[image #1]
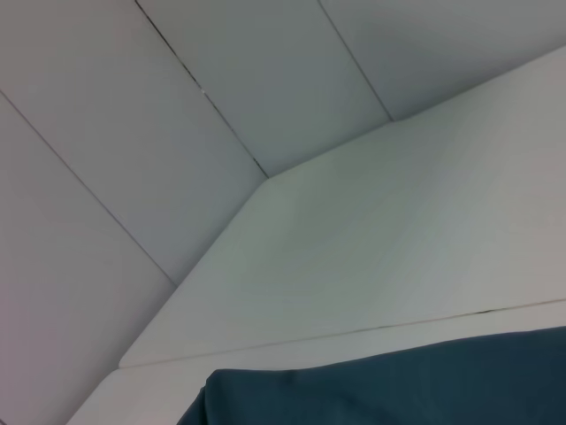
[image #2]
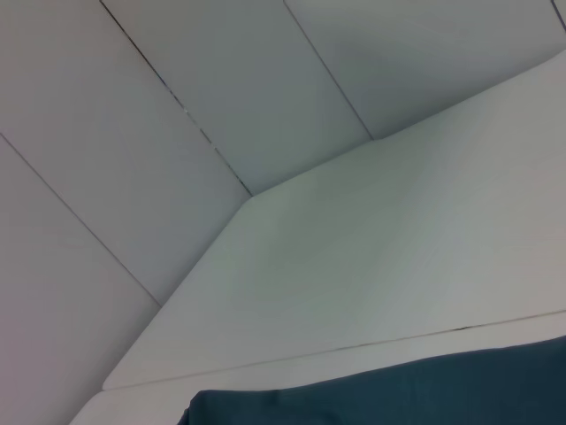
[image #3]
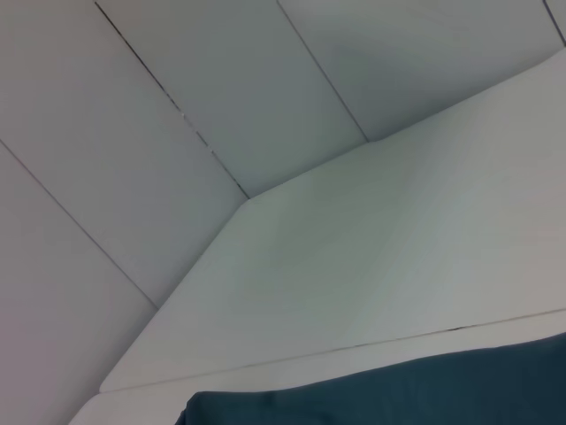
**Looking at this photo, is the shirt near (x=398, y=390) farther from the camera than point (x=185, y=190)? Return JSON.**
{"result": false}

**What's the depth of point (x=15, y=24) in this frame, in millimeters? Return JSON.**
{"result_mm": 1013}

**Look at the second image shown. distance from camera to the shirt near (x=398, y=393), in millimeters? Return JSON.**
{"result_mm": 473}

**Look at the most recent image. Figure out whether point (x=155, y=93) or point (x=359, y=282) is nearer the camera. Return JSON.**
{"result": "point (x=359, y=282)"}

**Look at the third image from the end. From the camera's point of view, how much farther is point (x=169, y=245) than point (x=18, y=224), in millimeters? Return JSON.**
{"result_mm": 202}

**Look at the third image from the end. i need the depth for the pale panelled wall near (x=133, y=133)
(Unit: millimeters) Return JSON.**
{"result_mm": 1108}

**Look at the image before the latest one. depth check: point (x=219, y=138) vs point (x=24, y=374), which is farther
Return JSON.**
{"result": "point (x=219, y=138)"}

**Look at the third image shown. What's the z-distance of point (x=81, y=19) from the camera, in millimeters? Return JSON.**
{"result_mm": 1115}

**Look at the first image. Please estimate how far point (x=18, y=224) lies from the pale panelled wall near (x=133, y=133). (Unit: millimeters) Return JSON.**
{"result_mm": 296}

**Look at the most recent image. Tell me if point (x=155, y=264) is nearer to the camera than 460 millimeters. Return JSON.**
{"result": false}

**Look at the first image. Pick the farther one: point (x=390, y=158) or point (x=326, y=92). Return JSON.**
{"result": "point (x=326, y=92)"}

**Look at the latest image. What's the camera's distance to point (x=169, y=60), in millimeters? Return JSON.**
{"result_mm": 1169}

